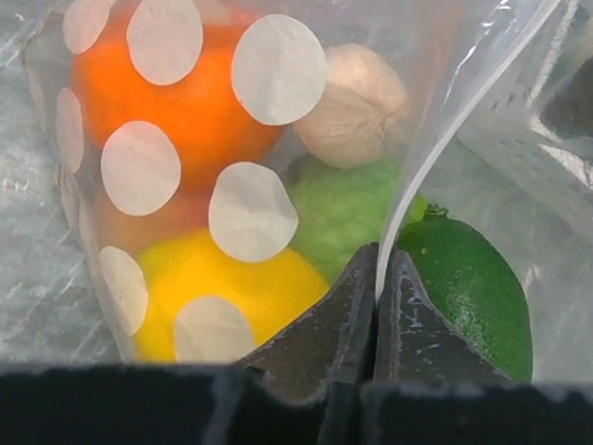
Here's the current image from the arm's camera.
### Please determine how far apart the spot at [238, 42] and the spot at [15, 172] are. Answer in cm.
14.9cm

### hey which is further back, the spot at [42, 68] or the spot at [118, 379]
The spot at [42, 68]

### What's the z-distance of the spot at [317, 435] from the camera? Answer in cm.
4.7cm

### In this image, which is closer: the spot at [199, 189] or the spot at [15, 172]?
The spot at [199, 189]

